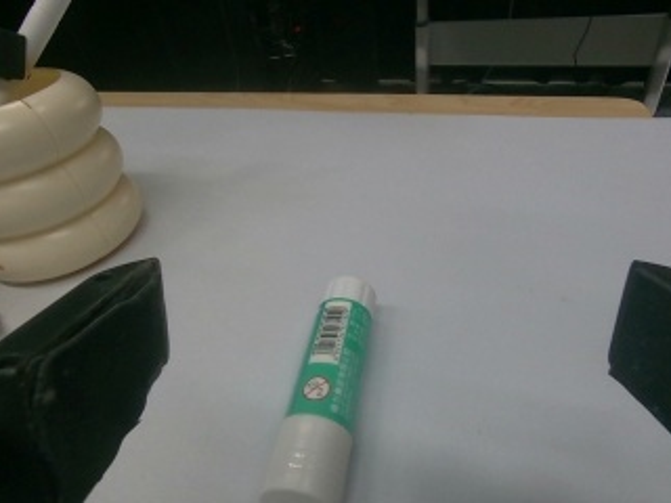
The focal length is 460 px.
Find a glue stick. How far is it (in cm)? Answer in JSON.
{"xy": [307, 476], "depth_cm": 13.7}
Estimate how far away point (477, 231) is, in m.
0.262
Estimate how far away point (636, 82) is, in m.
1.780
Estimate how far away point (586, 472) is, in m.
0.153
